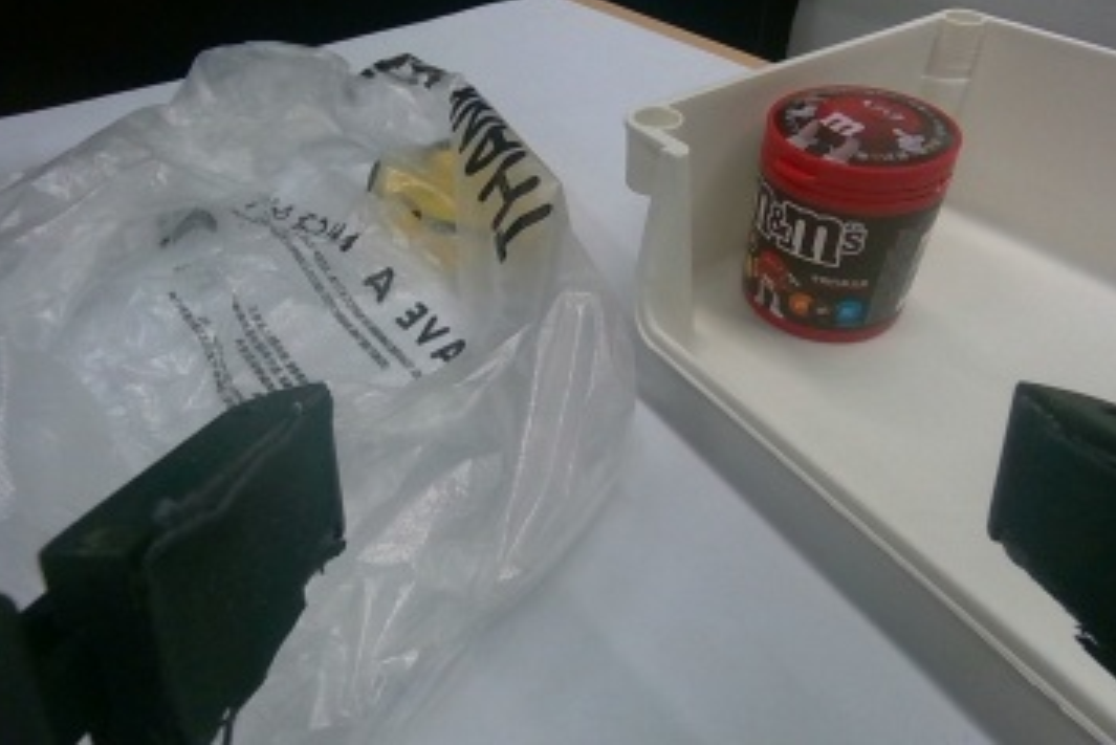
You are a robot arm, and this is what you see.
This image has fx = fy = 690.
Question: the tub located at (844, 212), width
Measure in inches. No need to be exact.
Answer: Looks like 2 inches.

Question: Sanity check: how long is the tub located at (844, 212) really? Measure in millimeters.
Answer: 92 millimeters, roughly.

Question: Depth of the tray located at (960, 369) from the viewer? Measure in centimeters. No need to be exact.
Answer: About 25 centimeters.

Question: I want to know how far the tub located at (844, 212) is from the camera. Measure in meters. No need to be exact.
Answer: About 0.22 meters from the camera.

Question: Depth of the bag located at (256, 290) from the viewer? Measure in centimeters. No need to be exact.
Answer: The depth is 27 centimeters.

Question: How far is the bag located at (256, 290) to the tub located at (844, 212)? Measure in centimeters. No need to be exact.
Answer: ~22 centimeters

